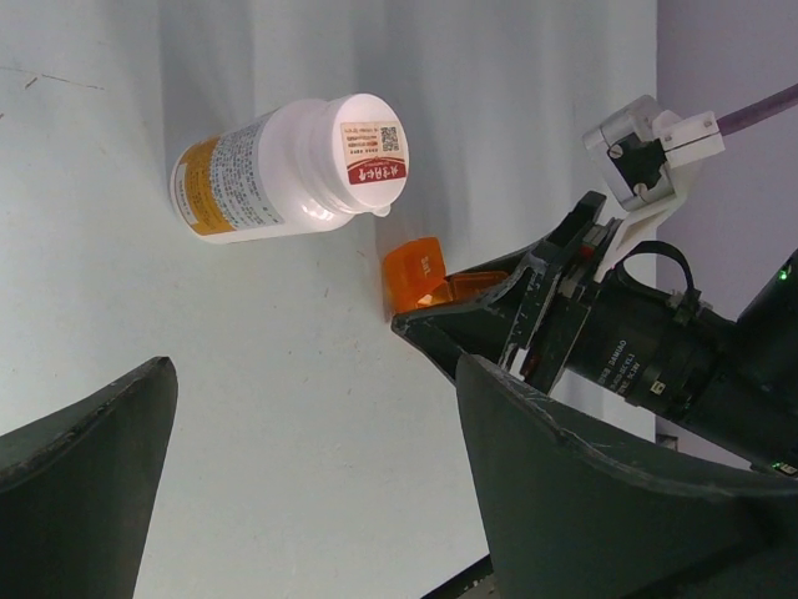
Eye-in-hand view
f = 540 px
Question: 0.091m forward along the gripper axis — would that still leave it short of the white pill bottle?
A) No B) Yes
Answer: A) No

Question: Work out how far left or right the white pill bottle is from the claw. I need it in m.
Answer: left 0.013m

